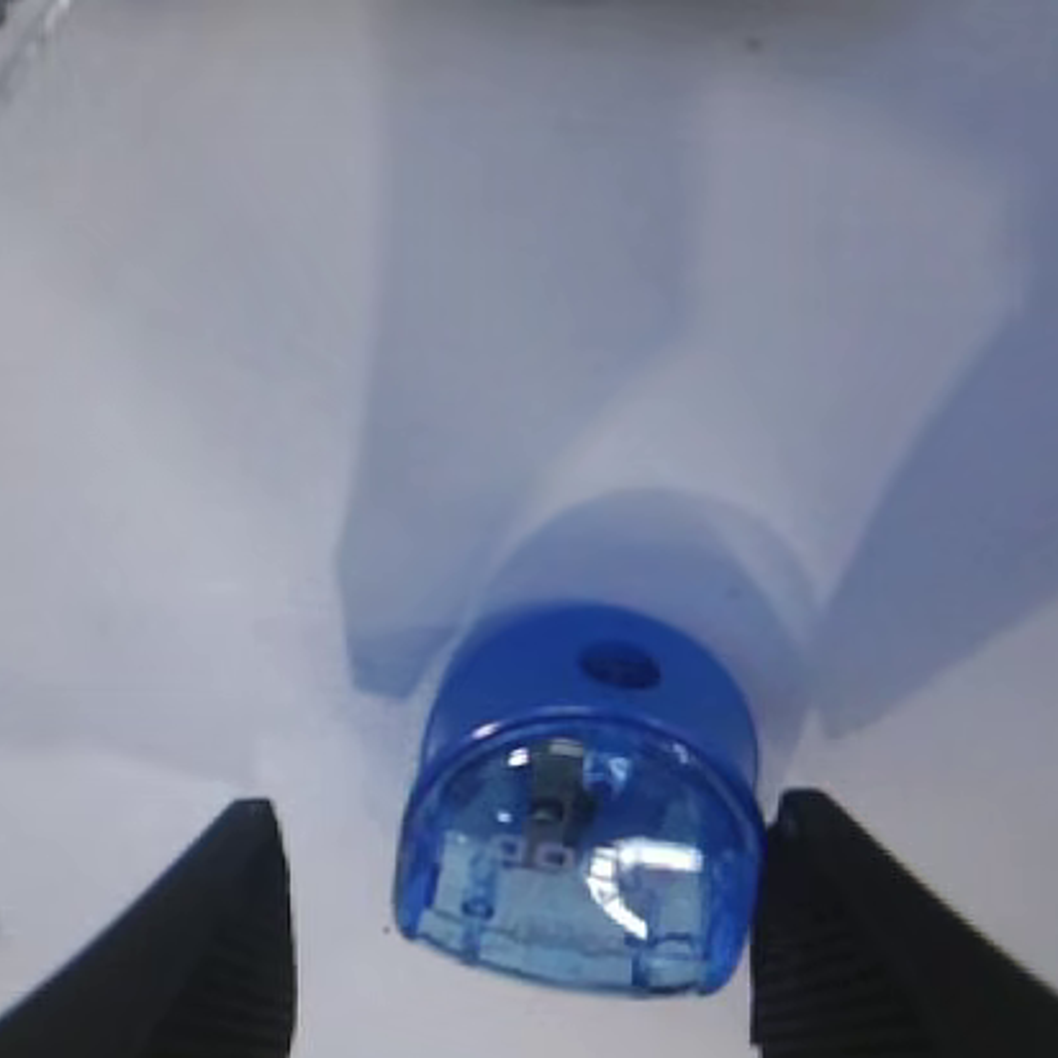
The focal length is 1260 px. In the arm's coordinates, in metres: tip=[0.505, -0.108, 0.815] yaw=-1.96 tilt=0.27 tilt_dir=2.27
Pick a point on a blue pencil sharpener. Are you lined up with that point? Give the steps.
Blue pencil sharpener: pixel (581, 828)
Where the gripper would land: (513, 832)
Offset right in the picture: about 0.007 m
Offset up in the picture: about 0.001 m
Picture right, in the arm's axes = (cos(yaw), sin(yaw)) = (cos(-1.96), sin(-1.96)) = (-0.379, -0.925)
Picture up, in the arm's axes = (-sin(yaw), cos(yaw)) = (0.925, -0.379)
Move = offset right * picture right + offset up * picture up = 0.007 * (-0.379, -0.925) + 0.001 * (0.925, -0.379) = (-0.002, -0.007) m
New position = tip + move = (0.505, -0.108) + (-0.002, -0.007) = (0.503, -0.115) m
Length of the move = sqrt((-0.002)^2 + (-0.007)^2) = 0.007 m
Lined up (within 0.02 m)? 0.007 < 0.02, so yes
